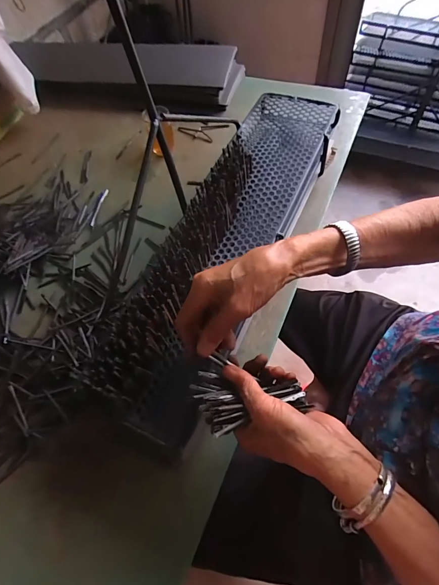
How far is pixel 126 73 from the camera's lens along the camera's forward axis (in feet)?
2.840

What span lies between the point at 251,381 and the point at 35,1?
53.33 inches

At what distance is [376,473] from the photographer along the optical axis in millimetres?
260

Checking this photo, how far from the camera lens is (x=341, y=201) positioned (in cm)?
135.8

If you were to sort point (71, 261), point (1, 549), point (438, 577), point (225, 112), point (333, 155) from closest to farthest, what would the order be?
point (438, 577), point (1, 549), point (71, 261), point (333, 155), point (225, 112)

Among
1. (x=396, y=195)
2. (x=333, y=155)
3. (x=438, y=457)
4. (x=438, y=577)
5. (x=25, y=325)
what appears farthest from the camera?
(x=396, y=195)

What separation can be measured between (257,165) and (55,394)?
1.479 ft

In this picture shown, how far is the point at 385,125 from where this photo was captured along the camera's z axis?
1.507m

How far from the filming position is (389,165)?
1350 mm

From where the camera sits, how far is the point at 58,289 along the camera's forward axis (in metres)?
0.556

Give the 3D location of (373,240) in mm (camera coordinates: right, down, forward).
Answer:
(164, -55, 351)

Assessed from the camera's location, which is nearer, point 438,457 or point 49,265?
point 438,457

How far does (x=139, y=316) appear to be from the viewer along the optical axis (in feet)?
1.263

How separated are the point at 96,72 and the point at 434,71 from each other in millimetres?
1240

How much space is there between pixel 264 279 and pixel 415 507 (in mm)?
220

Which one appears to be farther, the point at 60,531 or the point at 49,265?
the point at 49,265

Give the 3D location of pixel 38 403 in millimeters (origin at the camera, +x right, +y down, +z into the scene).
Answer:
(-242, 149, 440)

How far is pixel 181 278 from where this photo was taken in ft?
1.326

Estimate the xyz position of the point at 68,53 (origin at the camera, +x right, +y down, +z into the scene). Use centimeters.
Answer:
(-37.7, -59.7, 84.1)

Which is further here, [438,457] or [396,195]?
[396,195]

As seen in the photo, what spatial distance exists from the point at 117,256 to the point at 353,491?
486mm

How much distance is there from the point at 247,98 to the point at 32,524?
3.129 feet

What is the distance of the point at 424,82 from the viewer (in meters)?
1.322
